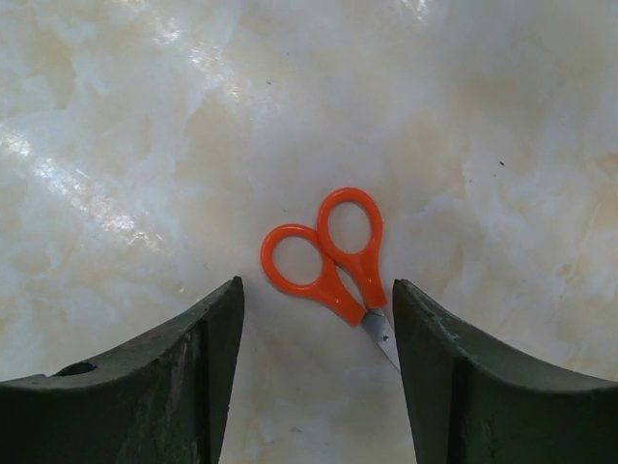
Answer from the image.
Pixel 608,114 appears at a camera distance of 0.15 metres.
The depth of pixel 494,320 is 0.16 metres.
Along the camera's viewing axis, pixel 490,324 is 0.16 metres out.
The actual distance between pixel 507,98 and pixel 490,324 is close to 0.09 metres.
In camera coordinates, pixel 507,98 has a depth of 0.15 metres.
